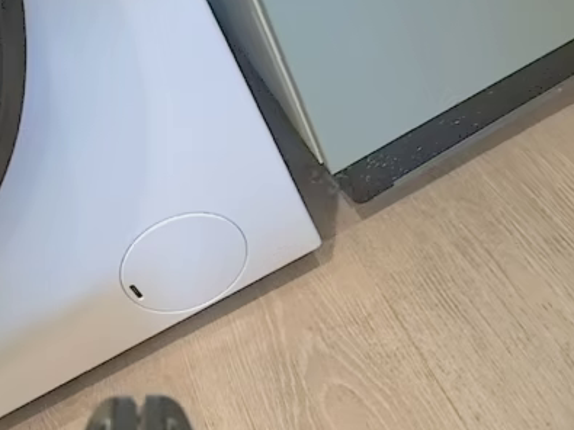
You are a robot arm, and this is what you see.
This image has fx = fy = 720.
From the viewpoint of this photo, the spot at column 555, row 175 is 67 cm away.
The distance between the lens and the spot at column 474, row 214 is 67 cm.
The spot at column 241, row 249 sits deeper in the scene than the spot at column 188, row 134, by 9 cm.
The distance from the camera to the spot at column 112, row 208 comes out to 55 cm.
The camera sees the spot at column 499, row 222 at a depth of 65 cm.
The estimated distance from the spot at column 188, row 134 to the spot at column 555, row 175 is 32 cm.
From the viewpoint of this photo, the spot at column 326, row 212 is 71 cm away.
